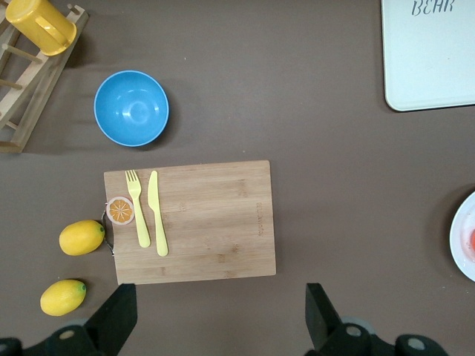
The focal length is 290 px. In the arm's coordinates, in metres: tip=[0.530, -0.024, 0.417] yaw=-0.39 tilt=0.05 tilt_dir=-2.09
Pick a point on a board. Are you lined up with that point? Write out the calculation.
Board: pixel (214, 222)
Where the gripper would land: (236, 183)
Error right in the image ≈ -0.044 m
Error up in the image ≈ -0.079 m
Image right, in the arm's axes = (cos(yaw), sin(yaw)) = (cos(-0.39), sin(-0.39)) = (0.925, -0.380)
Image up, in the arm's axes = (-sin(yaw), cos(yaw)) = (0.380, 0.925)
Move = error right × image right + error up × image up = -0.044 × (0.925, -0.380) + (-0.079) × (0.380, 0.925) = (-0.071, -0.056) m
New position = tip + move = (0.530, -0.024) + (-0.071, -0.056) = (0.459, -0.080) m
Length of the move = √((-0.071)² + (-0.056)²) = 0.090 m
Lined up (within 0.02 m)? 0.090 ≥ 0.02, so no
